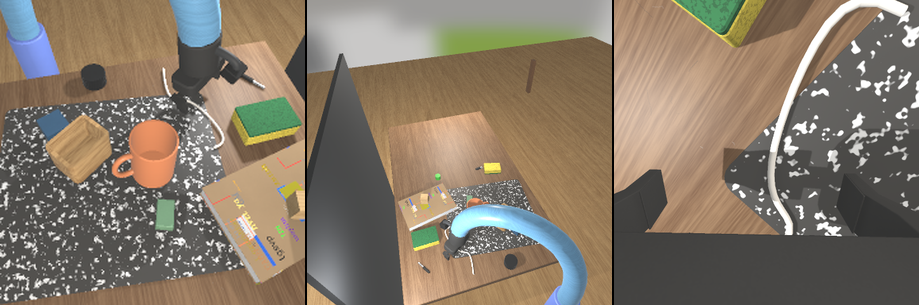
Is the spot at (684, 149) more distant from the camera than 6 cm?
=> yes
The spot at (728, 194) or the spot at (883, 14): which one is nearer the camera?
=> spot at (883, 14)
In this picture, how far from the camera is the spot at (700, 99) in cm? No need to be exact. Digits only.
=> 13
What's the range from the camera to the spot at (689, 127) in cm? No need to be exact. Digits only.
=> 13
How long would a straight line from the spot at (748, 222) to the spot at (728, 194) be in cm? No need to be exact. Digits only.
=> 3
